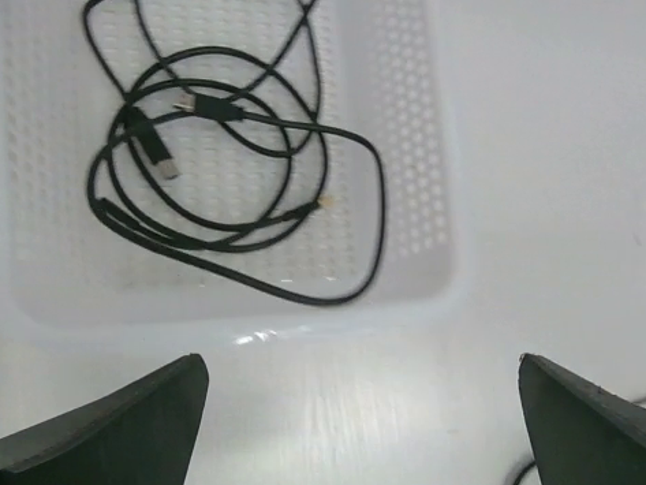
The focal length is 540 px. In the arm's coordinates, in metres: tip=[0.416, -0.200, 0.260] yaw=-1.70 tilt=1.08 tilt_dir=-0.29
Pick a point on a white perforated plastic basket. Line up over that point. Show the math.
White perforated plastic basket: pixel (67, 283)
Going straight down, the gripper lands at: (270, 385)
Error right in the image ≈ -0.128 m
Error up in the image ≈ 0.060 m
Image right, in the arm's axes = (cos(yaw), sin(yaw)) = (cos(-1.70), sin(-1.70)) = (-0.129, -0.992)
Image up, in the arm's axes = (-sin(yaw), cos(yaw)) = (0.992, -0.129)
Move = error right × image right + error up × image up = -0.128 × (-0.129, -0.992) + 0.060 × (0.992, -0.129) = (0.076, 0.119) m
Target = tip + move = (0.416, -0.200) + (0.076, 0.119) = (0.492, -0.081) m
Distance to move = √(0.076² + 0.119²) = 0.141 m
Already lined up (within 0.02 m)? 0.141 ≥ 0.02, so no
